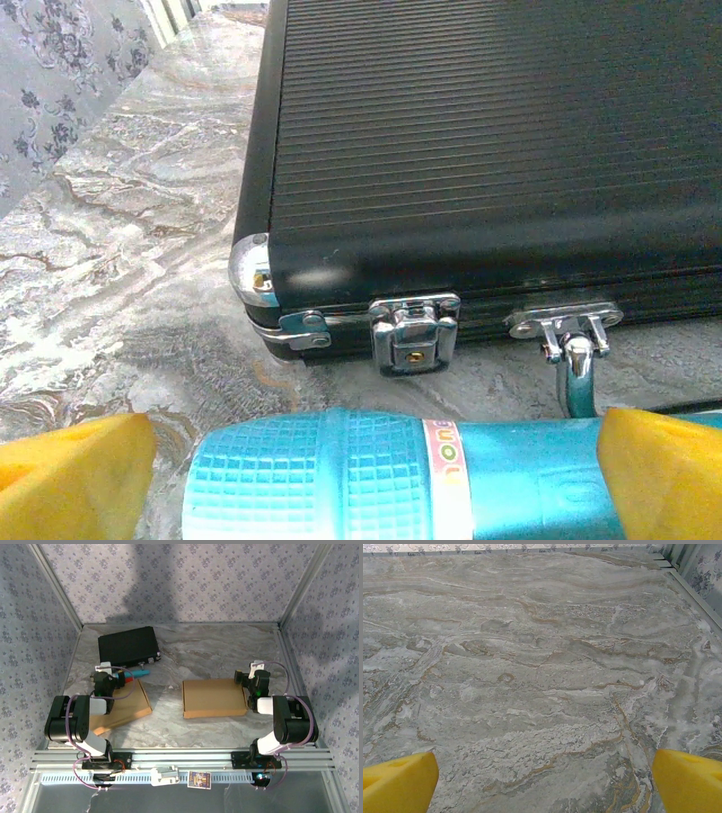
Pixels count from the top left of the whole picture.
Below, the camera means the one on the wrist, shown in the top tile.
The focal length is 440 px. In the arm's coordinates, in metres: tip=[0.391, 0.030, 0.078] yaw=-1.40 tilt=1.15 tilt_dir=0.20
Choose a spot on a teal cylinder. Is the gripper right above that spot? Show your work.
Teal cylinder: at (338, 466)
Where the gripper would land: (377, 465)
Offset right in the image ≈ -0.009 m
Offset up in the image ≈ 0.000 m
Image right, in the arm's axes = (cos(yaw), sin(yaw)) = (cos(-1.40), sin(-1.40)) = (0.170, -0.985)
Image up, in the arm's axes = (-sin(yaw), cos(yaw)) = (0.985, 0.170)
Move = offset right × image right + offset up × image up = -0.009 × (0.170, -0.985) + 0.000 × (0.985, 0.170) = (-0.002, 0.009) m
New position = tip + move = (0.391, 0.030) + (-0.002, 0.009) = (0.389, 0.039) m
Length of the move = √((-0.002)² + 0.009²) = 0.009 m
Lined up (within 0.02 m)? 0.009 < 0.02, so yes
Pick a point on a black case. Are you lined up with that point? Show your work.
Black case: at (485, 146)
Where the gripper would land: (377, 465)
Offset right in the image ≈ 0.037 m
Offset up in the image ≈ 0.092 m
Image right, in the arm's axes = (cos(yaw), sin(yaw)) = (cos(-1.40), sin(-1.40)) = (0.170, -0.985)
Image up, in the arm's axes = (-sin(yaw), cos(yaw)) = (0.985, 0.170)
Move = offset right × image right + offset up × image up = 0.037 × (0.170, -0.985) + 0.092 × (0.985, 0.170) = (0.097, -0.021) m
New position = tip + move = (0.391, 0.030) + (0.097, -0.021) = (0.488, 0.009) m
Length of the move = √(0.097² + (-0.021)²) = 0.099 m
Lined up (within 0.02 m)? 0.099 ≥ 0.02, so no
